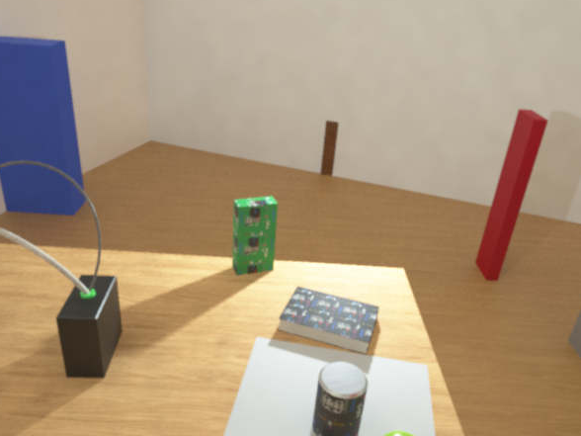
What is the distance between the camera and the book seen at (329,319)? Tell me briefly.
Answer: It's roughly 100.2 centimetres from the lens.
What distance is the box seen at (254,234) from the camera at? Tell me briefly.
Answer: The box seen at (254,234) sits about 113.7 centimetres away.
Report the depth value at pixel (516,177). Tell me briefly.
Answer: Depth: 268.0 centimetres.
